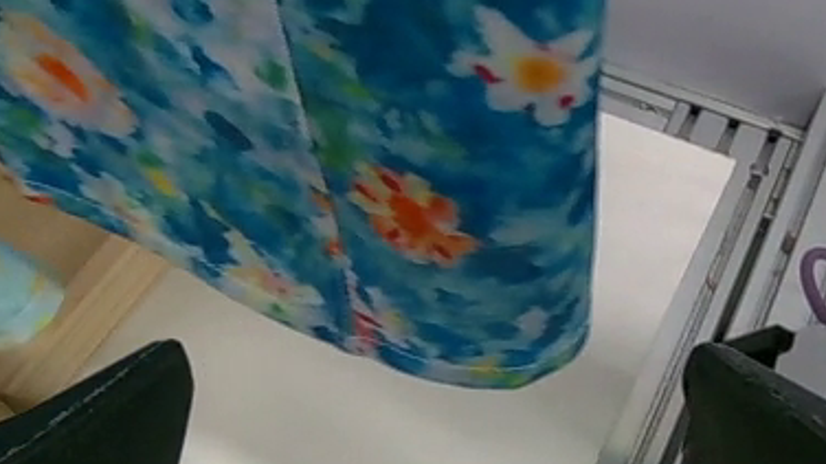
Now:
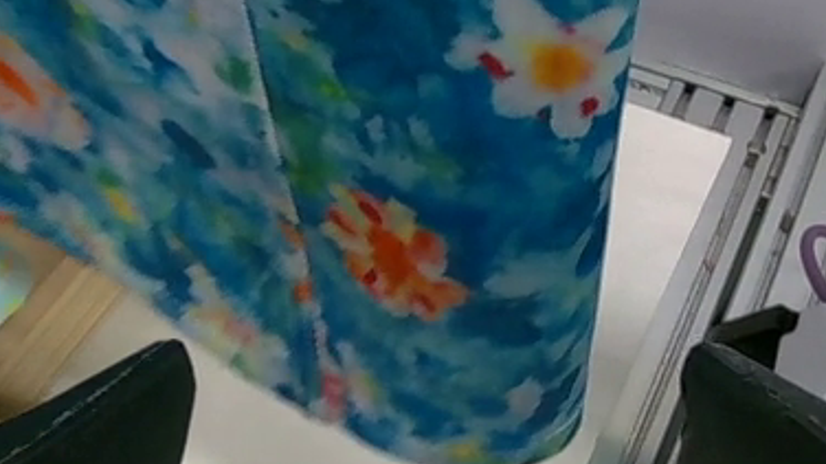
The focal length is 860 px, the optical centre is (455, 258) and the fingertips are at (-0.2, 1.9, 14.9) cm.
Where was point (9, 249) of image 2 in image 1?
[43, 265]
